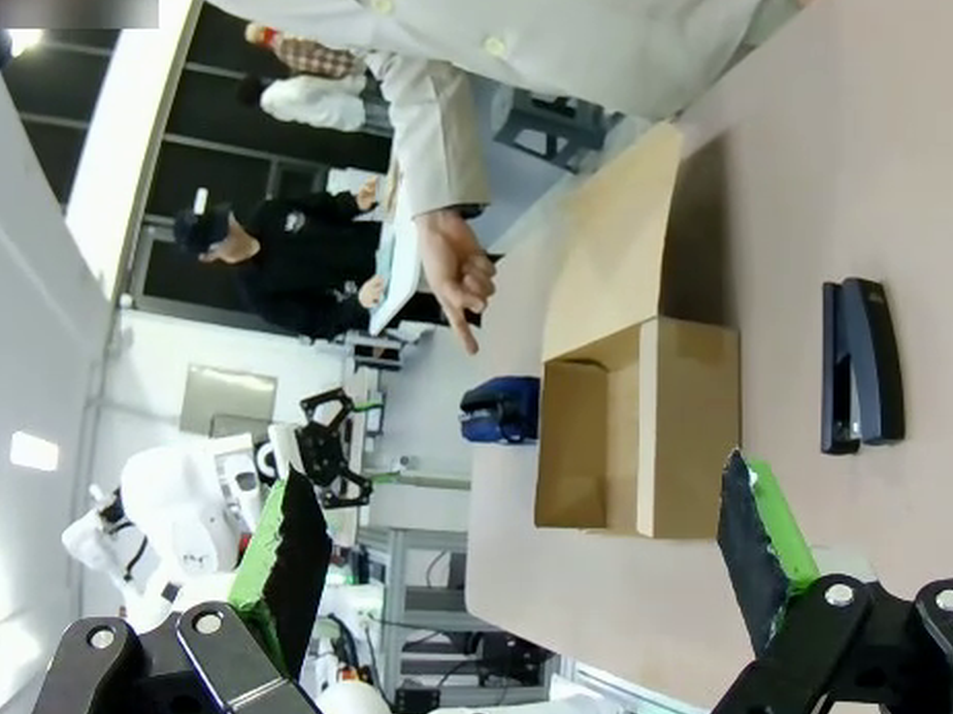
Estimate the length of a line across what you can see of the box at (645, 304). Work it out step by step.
Actual size ≈ 41.0 cm
Edges: (634, 532), (654, 128)
Size in the image = √((654 − 634)² + (532 − 128)²) = 404 px
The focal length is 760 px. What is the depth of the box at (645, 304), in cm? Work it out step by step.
Depth = focal length × actual size / size in the image = 760 × 41.0 / 404 = 77.1 cm
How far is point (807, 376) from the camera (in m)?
0.544
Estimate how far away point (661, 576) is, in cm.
67.8
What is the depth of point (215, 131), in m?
6.308
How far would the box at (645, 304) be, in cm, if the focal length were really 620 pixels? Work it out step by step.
Depth = focal length × actual size / size in the image = 620 × 41.0 / 404 = 62.9 cm
